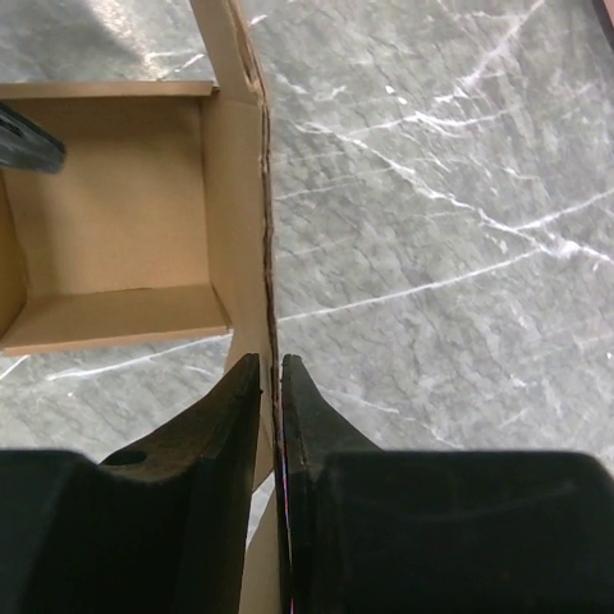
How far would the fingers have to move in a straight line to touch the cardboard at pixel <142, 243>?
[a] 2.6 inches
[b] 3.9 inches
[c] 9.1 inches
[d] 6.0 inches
d
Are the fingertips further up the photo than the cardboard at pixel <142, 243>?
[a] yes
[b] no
b
